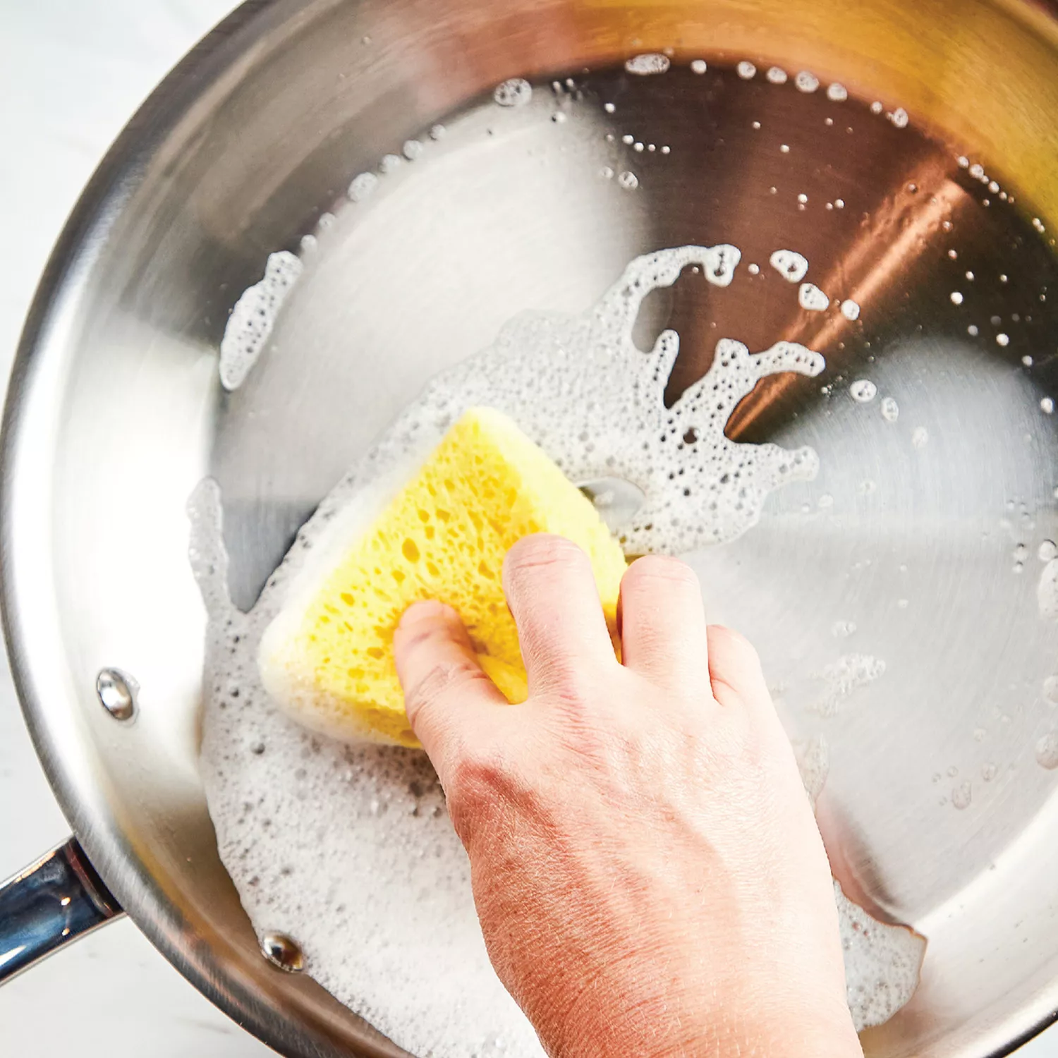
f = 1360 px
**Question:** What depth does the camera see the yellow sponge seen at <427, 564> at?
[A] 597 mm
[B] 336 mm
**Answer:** [B]

